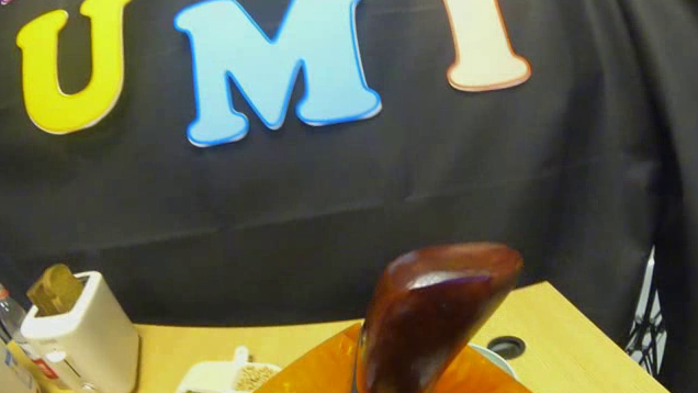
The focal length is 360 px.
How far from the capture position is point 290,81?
22.07 inches

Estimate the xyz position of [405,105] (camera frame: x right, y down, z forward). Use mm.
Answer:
(94, -173, 577)

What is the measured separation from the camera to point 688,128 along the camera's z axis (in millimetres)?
400

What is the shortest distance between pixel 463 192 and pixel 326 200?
0.780 feet

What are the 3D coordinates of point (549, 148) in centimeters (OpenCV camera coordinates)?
(36.6, -9.7, 57.3)

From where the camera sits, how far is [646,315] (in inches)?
22.66

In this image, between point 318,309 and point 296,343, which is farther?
point 318,309

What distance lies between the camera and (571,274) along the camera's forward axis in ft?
1.98

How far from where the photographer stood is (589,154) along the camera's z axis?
0.56 m

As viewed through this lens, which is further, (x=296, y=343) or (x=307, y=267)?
(x=307, y=267)

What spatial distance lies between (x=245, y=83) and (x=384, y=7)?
287 millimetres

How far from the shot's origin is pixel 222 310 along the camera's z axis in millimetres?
624

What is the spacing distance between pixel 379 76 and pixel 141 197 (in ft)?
1.60

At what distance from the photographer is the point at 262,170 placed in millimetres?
583

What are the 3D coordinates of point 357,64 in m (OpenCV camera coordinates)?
(0.010, -0.252, 0.562)

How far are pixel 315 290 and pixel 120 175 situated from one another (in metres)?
0.43

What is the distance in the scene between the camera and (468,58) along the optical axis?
0.56 meters

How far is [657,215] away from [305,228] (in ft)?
2.26

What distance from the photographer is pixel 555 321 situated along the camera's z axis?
1.384 feet

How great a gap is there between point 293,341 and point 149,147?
43.8cm

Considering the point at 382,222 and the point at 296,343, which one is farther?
the point at 382,222
